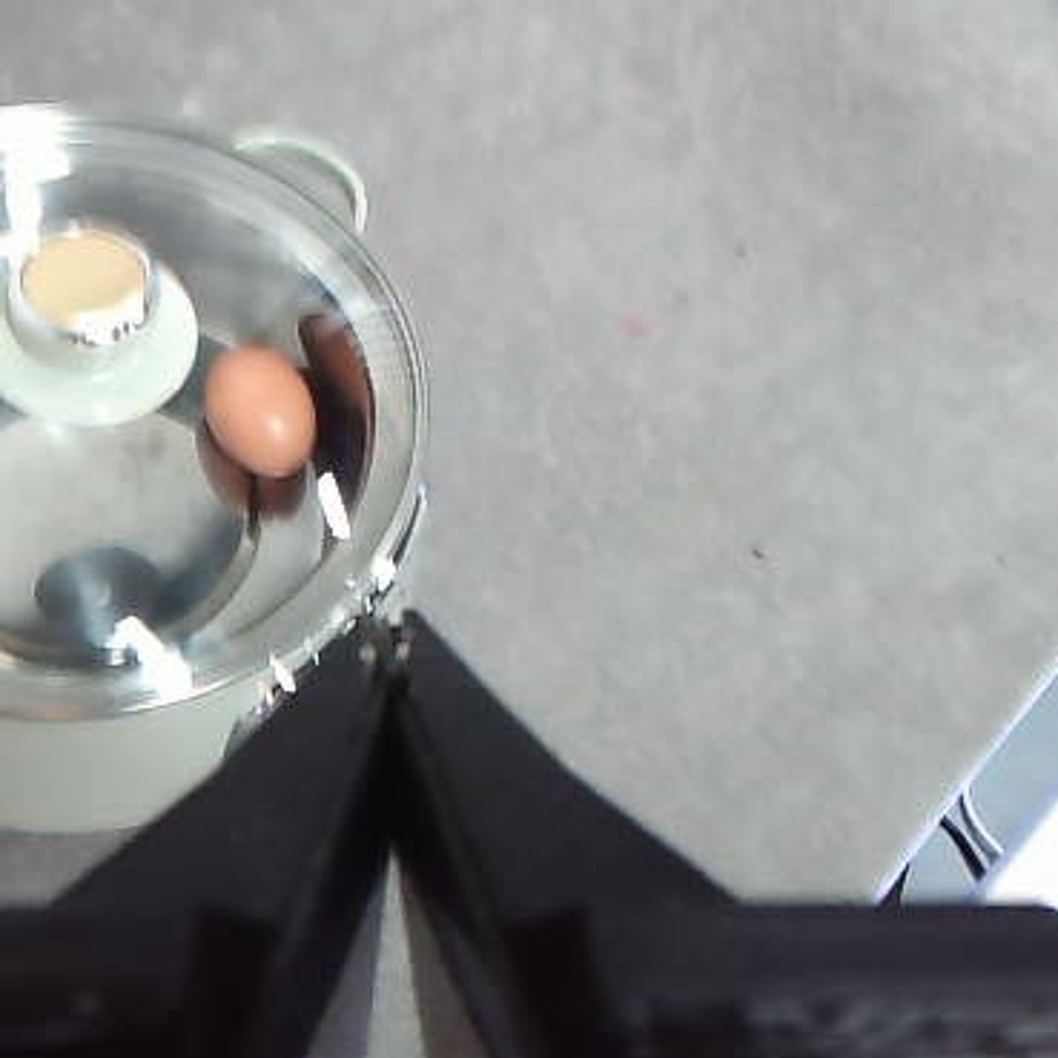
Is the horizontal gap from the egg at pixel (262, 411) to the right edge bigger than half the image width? yes
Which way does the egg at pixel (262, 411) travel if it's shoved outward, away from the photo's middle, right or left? left
